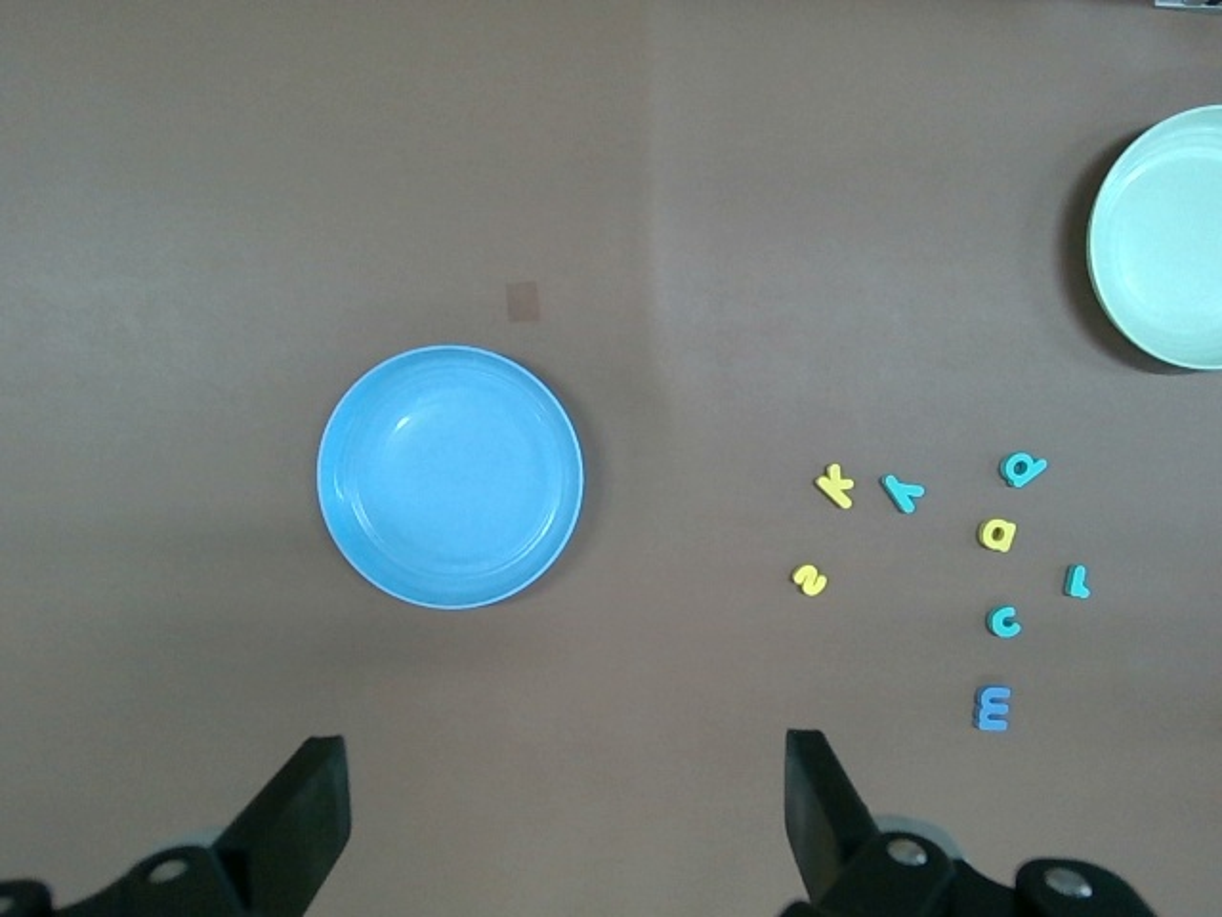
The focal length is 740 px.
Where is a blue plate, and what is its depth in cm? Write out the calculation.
Position in the image: (451, 478)
Endpoints: (316, 477), (583, 477)
Size in pixels = 583 − 316 = 267 px
Physical size ≈ 19.8 cm
Depth = focal length × physical size ÷ size in pixels = 740 × 19.8 ÷ 267 = 54.9 cm
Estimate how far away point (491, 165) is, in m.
0.559
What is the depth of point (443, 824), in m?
0.598
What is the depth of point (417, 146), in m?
0.556
